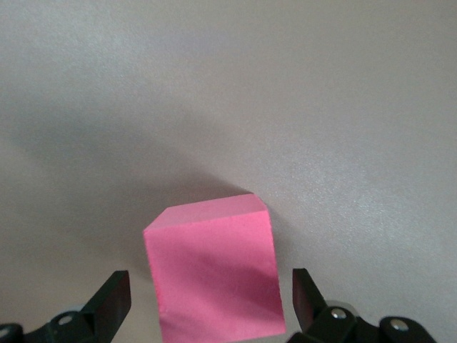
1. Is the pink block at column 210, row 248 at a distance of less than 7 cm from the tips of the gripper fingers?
Yes
